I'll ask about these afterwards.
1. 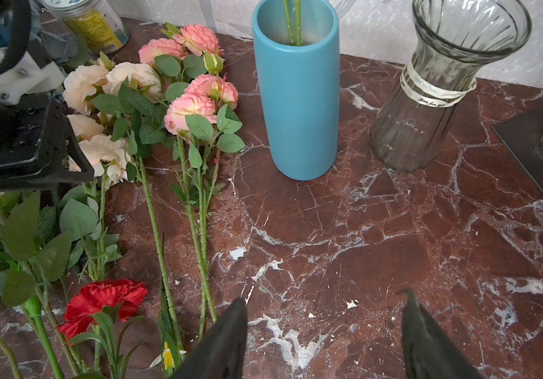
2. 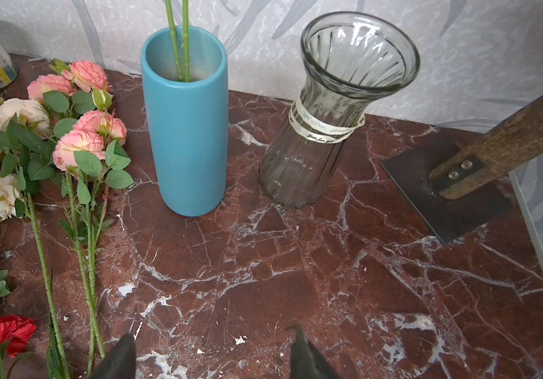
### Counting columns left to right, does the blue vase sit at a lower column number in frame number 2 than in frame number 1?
yes

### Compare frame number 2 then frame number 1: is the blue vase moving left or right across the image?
right

